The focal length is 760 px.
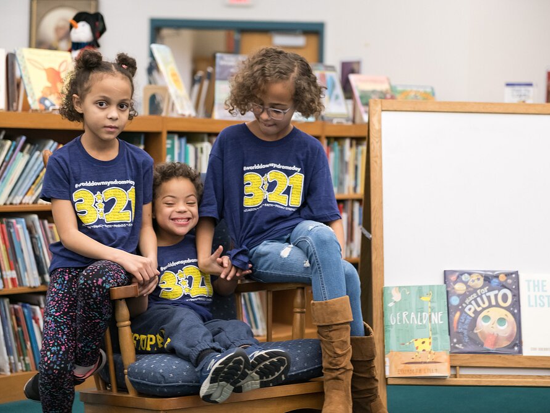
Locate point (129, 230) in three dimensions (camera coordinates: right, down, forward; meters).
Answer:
(-0.42, 0.07, 2.19)

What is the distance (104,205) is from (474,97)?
17.5ft

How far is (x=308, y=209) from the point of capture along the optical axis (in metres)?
2.39

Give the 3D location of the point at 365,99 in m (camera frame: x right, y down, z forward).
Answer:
(0.55, -0.65, 4.57)

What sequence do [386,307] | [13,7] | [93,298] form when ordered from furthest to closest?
[13,7] → [386,307] → [93,298]

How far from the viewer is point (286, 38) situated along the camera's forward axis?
8.11 meters

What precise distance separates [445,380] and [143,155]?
1160mm

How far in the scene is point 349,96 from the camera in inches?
186

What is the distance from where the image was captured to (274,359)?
1891mm

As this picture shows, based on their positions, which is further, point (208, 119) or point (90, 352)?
point (208, 119)

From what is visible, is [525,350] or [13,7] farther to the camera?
[13,7]

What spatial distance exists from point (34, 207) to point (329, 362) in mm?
1711

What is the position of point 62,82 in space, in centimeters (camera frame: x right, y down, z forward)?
(-66, -39, 239)

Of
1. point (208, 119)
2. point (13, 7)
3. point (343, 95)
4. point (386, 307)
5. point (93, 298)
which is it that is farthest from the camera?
point (13, 7)

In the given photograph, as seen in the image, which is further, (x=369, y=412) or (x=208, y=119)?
(x=208, y=119)

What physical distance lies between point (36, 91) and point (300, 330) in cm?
169

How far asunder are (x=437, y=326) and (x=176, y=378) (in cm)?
90

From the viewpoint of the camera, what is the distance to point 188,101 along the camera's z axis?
3.86 meters

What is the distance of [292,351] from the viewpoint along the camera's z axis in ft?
6.88

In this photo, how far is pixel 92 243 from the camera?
2.05m

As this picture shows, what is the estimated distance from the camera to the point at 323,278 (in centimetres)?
207

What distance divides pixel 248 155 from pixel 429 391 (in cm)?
153

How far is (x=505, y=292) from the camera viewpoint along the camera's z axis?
95.9 inches
